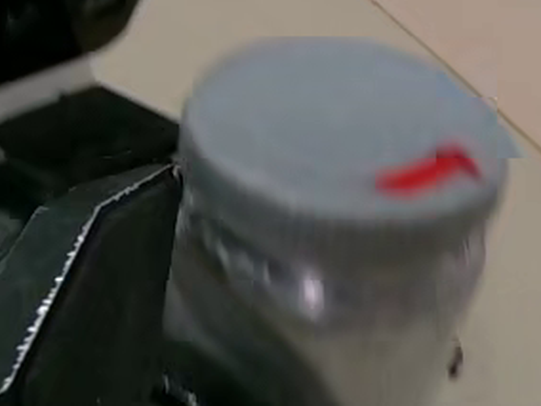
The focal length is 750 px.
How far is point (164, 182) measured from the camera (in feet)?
0.302

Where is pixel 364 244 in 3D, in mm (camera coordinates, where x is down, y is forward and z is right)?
(5, 96, 12)

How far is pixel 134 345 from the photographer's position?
84 millimetres

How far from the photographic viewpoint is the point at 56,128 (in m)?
0.166

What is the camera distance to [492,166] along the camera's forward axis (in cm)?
10.4

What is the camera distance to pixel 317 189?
0.316ft

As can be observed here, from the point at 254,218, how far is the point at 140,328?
21mm

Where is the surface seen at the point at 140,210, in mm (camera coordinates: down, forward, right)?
(1, 86, -14)

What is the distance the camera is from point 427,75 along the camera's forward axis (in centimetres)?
12.1

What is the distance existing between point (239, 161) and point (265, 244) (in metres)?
0.012

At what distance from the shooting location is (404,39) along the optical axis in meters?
0.511

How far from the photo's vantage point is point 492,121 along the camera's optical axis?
0.112 meters

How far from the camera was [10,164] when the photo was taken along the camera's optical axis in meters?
0.157

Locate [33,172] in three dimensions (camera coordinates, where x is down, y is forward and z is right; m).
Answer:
(-0.006, 0.156, -0.047)
